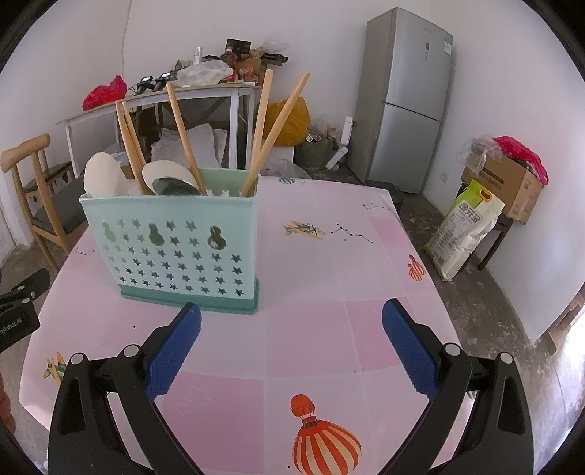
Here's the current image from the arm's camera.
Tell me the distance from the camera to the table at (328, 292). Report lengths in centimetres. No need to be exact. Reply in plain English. In camera coordinates, the table at (328, 292) has a depth of 28 cm.
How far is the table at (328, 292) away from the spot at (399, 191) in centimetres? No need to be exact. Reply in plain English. Straight-line distance, the table at (328, 292) to the spot at (399, 191): 136 cm.
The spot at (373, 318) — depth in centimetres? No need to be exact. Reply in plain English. The photo places the spot at (373, 318) at a depth of 25 cm.
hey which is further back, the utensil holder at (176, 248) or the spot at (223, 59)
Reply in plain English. Looking at the utensil holder at (176, 248) and the spot at (223, 59), the one further back is the spot at (223, 59).
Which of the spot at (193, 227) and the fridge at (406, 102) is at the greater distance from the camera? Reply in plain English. Looking at the spot at (193, 227) and the fridge at (406, 102), the one further back is the fridge at (406, 102).
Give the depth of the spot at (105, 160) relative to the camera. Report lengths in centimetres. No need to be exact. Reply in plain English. The distance between the lens and the spot at (105, 160) is 18 cm.
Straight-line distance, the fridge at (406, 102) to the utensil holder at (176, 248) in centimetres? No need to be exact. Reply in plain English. Measured point to point, the fridge at (406, 102) and the utensil holder at (176, 248) are 186 cm apart.
